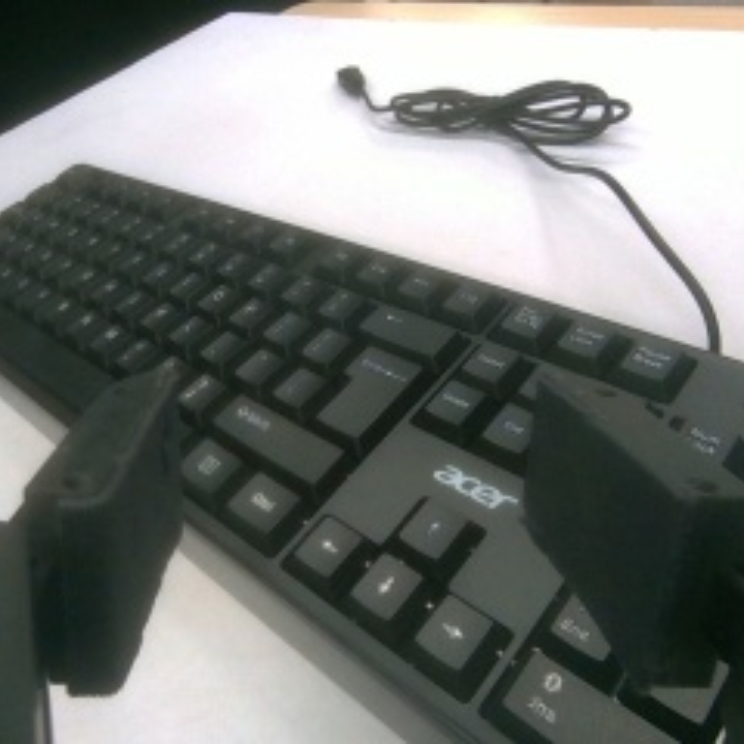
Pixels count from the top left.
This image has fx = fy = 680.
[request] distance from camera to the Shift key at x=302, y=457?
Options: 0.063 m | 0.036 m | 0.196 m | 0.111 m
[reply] 0.196 m
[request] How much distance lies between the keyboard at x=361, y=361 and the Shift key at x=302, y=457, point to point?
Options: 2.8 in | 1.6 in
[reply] 1.6 in
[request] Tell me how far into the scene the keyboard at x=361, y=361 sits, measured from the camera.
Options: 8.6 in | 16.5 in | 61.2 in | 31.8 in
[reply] 8.6 in
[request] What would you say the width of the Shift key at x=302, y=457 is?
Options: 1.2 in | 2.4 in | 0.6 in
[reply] 0.6 in
